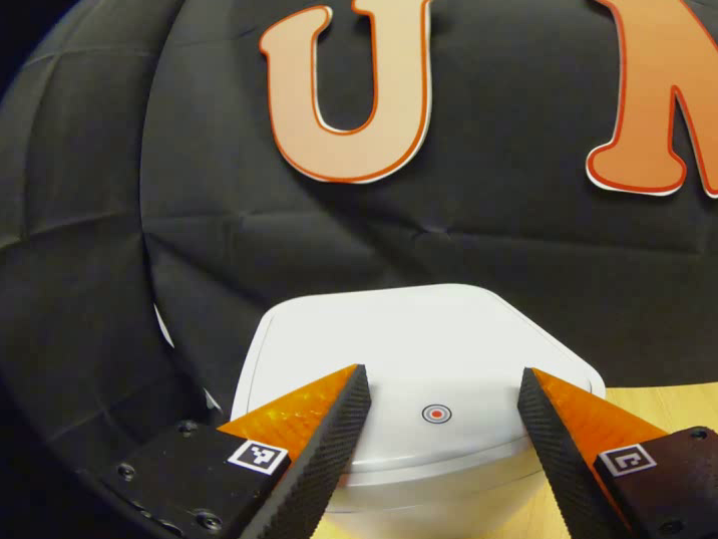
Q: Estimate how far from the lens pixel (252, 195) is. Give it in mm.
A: 480
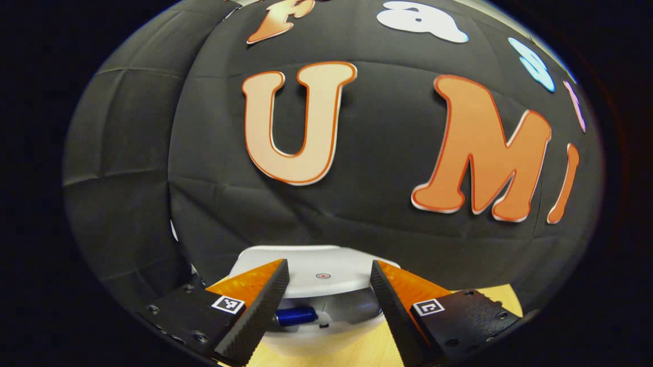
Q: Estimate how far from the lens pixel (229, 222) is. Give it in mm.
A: 524
